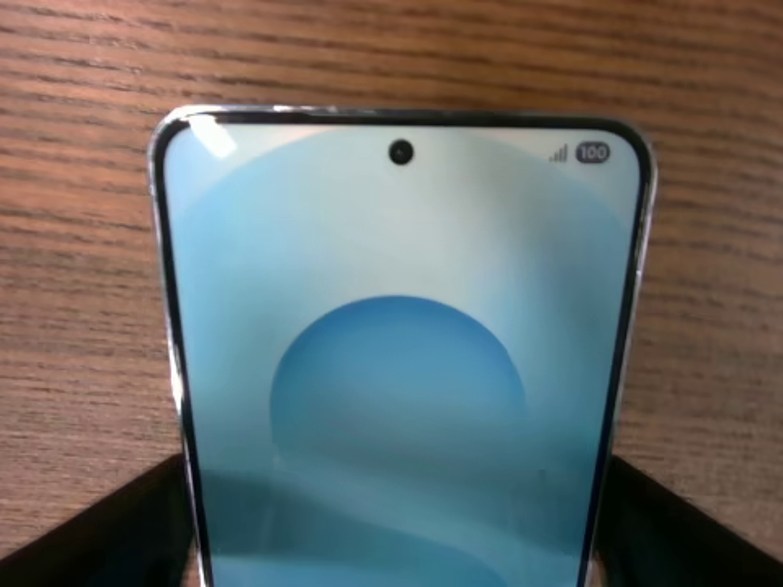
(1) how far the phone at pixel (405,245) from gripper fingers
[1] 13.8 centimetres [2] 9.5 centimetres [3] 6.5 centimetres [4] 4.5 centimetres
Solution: 4
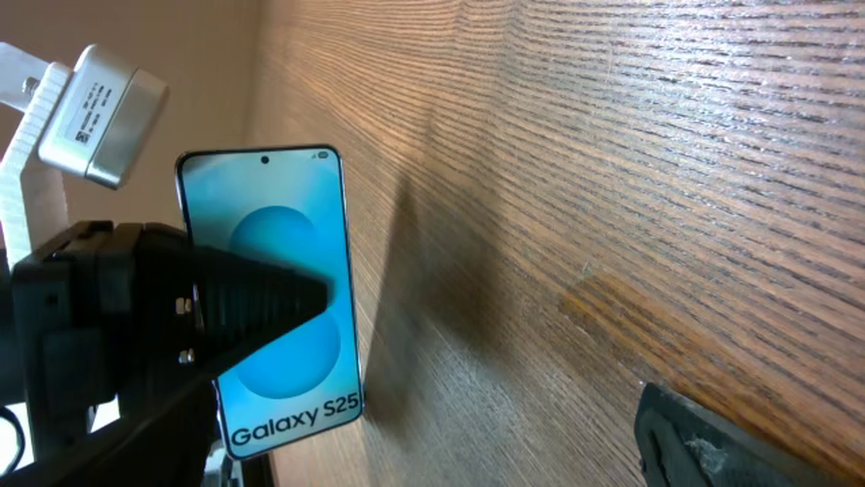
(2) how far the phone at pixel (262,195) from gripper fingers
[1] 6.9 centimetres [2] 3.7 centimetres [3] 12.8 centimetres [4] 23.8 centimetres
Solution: 3
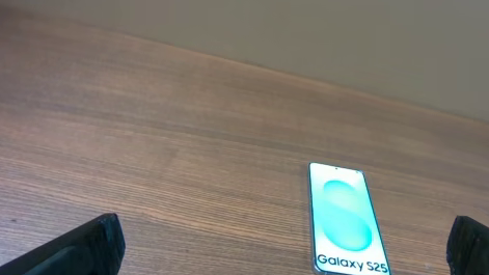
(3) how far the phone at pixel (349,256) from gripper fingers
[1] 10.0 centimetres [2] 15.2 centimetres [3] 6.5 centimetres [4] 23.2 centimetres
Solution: 4
